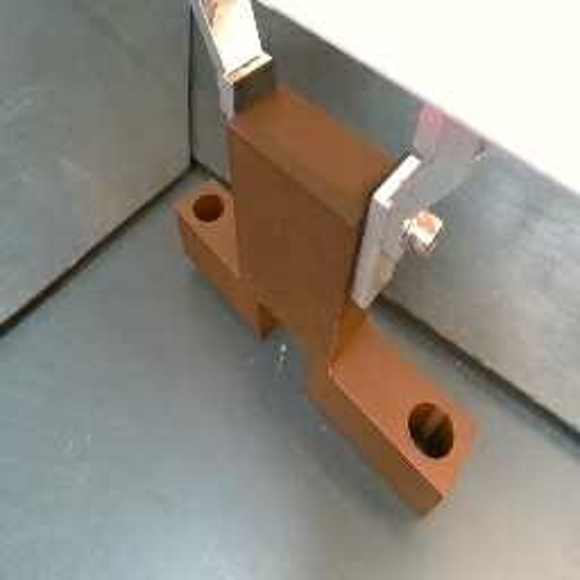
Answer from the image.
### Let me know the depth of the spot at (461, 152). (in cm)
~9.2 centimetres

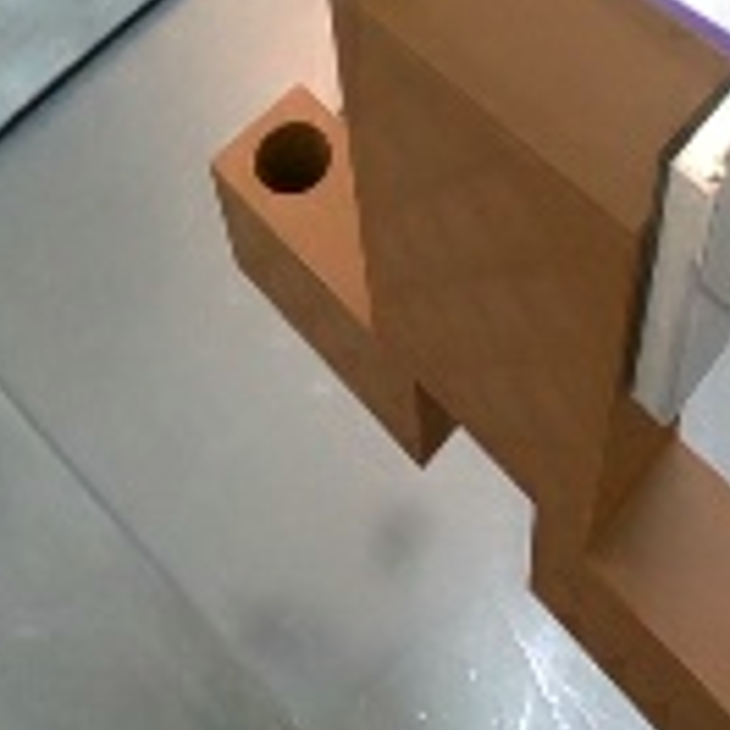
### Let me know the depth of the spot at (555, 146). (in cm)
~11.5 centimetres

